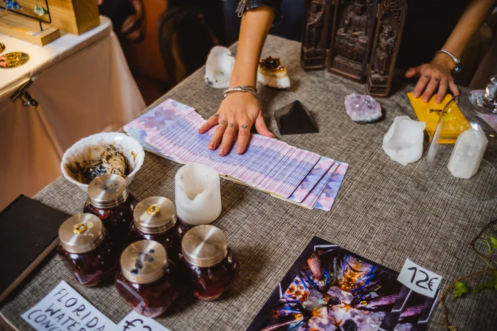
Which one is closer up, the glass jar with silver lid located at (147, 278) or the "12€" price tag? -> The glass jar with silver lid
Guess how far the silver bangle bracelet located at (241, 90) is from the lens. Round it. -> About 109 centimeters
How far from the camera would you say the ceramic bowl is? Round it. -> About 93 centimeters
Is the silver screw lid located at (143, 261) in excess of 46 centimeters from the lens? Return a boolean. -> True
I'm checking: the white pillar candle located at (198, 194) further than 200 centimeters from the camera? Return a boolean. -> False
Along the viewing direction, how far away is point (419, 227)? Round it. -> About 88 centimeters
How much farther off is point (389, 110) than point (340, 269)? Round it. -> About 31 centimeters
